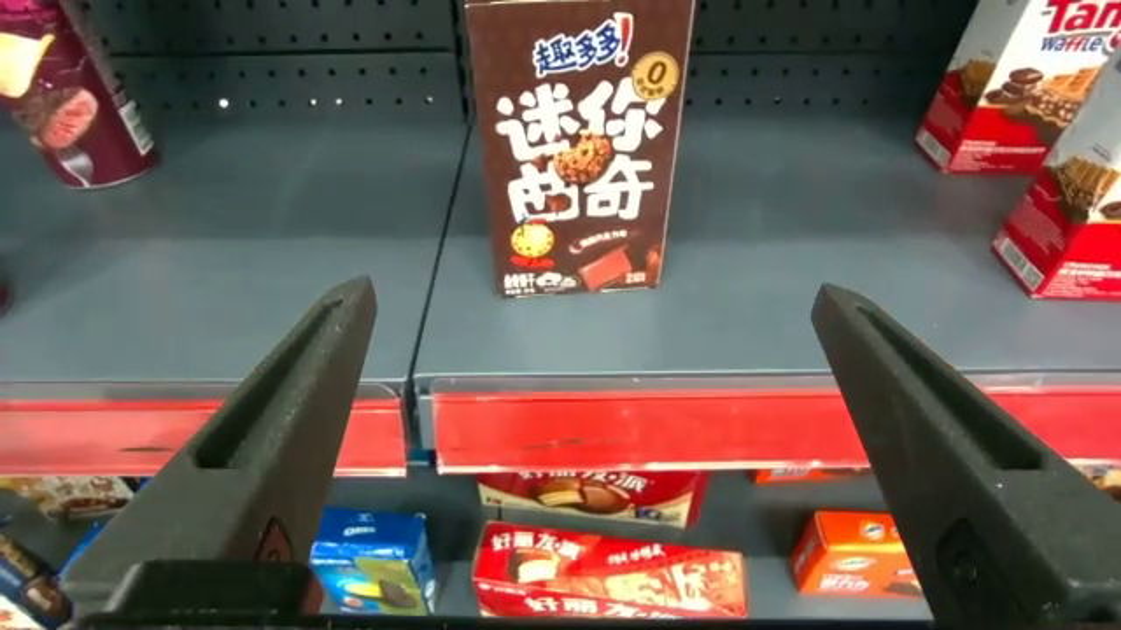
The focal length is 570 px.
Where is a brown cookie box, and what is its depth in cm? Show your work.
Pixel: (575, 149)
Edge pixels: (484, 148), (675, 148)
Size in pixels = 675 - 484 = 191 px
True size: about 8.5 cm
Depth = focal length * true size / size in pixels = 570 * 8.5 / 191 = 25.4 cm
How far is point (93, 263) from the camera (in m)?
0.34
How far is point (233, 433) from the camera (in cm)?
8.1
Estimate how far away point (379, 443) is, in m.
0.27
